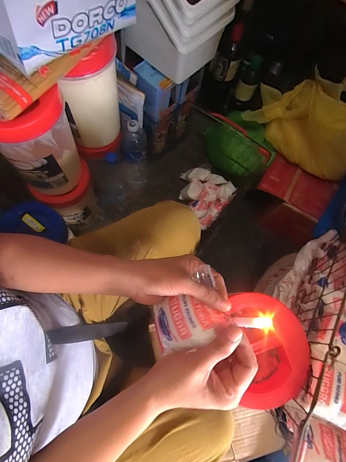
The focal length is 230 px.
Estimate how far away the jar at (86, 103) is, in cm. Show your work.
Edges: (97, 44), (103, 156)
Physical size ≈ 26.6 cm
Size in the image = sqrt((103 - 97)^2 + (156 - 44)^2) = 112 px
Distance from the camera = focal length * physical size / size in the image = 230 * 26.6 / 112 = 54.6 cm
